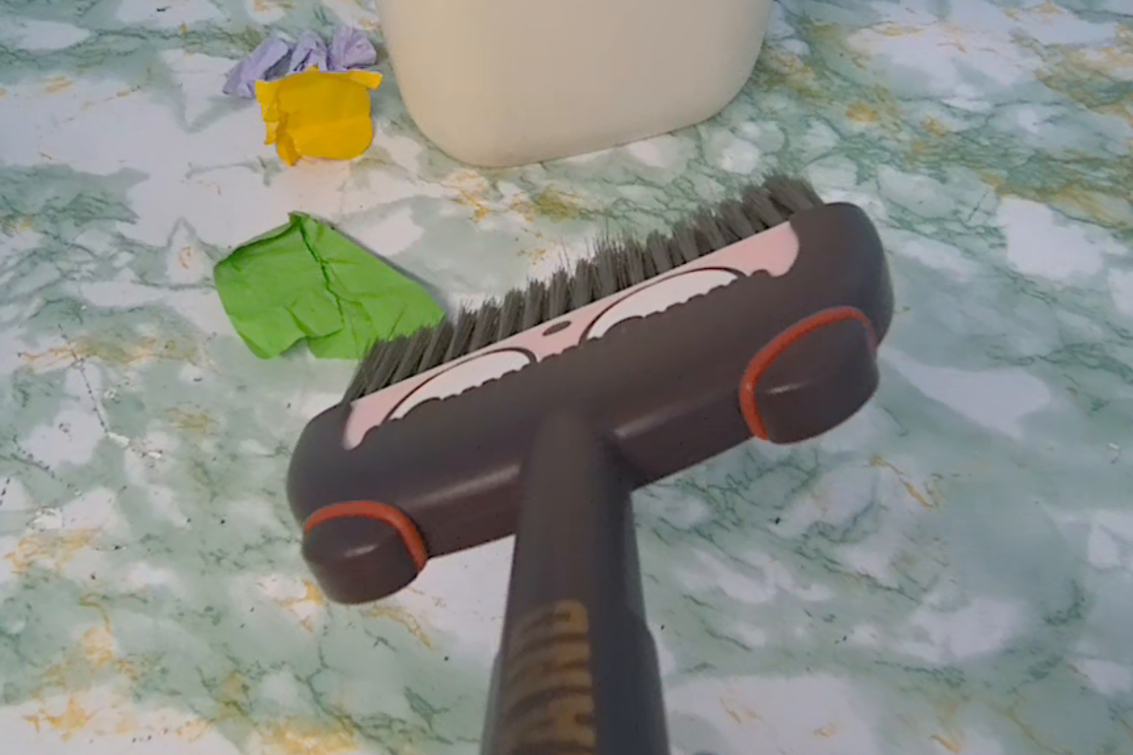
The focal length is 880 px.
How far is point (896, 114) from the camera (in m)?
0.44
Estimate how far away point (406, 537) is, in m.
0.17
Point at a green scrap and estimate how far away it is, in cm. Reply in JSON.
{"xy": [305, 286], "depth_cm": 37.5}
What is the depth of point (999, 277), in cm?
38.2
